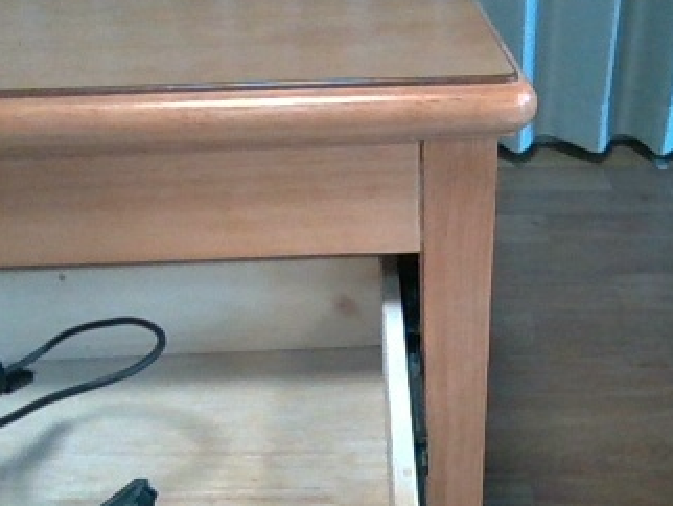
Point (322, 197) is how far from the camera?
around 0.419 m
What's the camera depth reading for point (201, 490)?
around 0.439 m
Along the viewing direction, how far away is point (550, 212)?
around 1.433 m
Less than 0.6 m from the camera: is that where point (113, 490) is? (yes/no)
yes
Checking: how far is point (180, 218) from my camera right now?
around 0.427 m
